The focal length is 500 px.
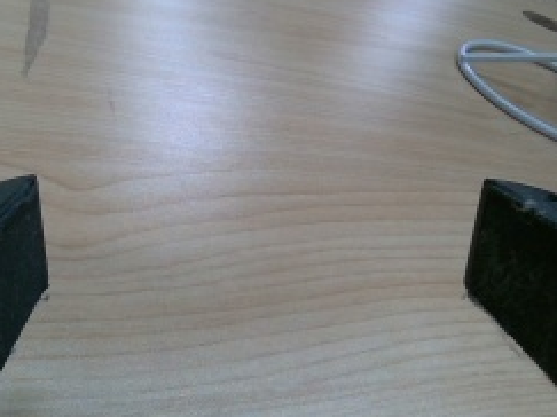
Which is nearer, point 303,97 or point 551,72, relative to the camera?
point 303,97

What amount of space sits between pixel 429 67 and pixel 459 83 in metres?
0.021

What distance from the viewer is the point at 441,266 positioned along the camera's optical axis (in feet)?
0.638

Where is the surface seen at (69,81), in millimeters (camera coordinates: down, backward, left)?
(-53, -197, 87)

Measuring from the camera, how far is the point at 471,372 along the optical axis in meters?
0.163

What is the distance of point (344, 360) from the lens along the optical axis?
0.149m

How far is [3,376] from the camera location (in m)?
0.109

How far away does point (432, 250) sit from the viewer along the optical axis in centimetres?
19.9

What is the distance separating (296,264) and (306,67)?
14.5cm

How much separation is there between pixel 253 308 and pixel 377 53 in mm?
227

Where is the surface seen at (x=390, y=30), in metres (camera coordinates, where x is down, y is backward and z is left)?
(-0.126, -0.362, -0.078)

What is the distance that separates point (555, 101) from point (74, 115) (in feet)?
1.054

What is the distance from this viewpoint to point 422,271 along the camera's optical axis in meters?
0.189

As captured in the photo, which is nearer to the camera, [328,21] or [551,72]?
[328,21]

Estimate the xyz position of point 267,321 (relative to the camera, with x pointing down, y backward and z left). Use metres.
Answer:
(0.033, -0.148, 0.004)

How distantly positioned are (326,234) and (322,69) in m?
0.130

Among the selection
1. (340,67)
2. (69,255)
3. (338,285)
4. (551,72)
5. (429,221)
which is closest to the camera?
(69,255)

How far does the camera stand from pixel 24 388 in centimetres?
10.9

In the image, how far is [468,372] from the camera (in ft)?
0.533

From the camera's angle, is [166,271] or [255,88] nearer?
[166,271]

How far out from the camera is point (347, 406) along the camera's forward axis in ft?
0.454

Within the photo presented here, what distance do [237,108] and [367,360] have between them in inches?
4.87

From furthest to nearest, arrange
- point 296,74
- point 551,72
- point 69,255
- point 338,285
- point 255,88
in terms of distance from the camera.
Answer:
point 551,72, point 296,74, point 255,88, point 338,285, point 69,255
